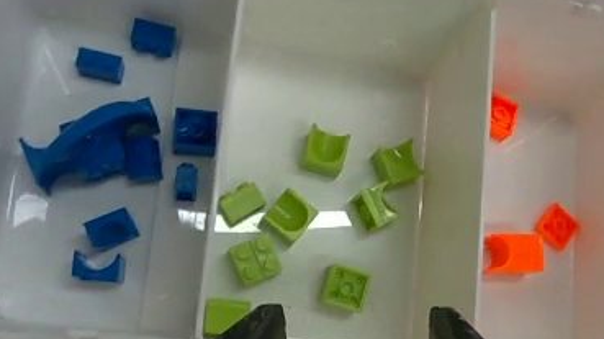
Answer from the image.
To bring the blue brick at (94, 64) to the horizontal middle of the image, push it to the right.
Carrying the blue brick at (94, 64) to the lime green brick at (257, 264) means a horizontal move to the right in the frame.
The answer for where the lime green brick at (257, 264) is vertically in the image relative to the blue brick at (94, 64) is down.
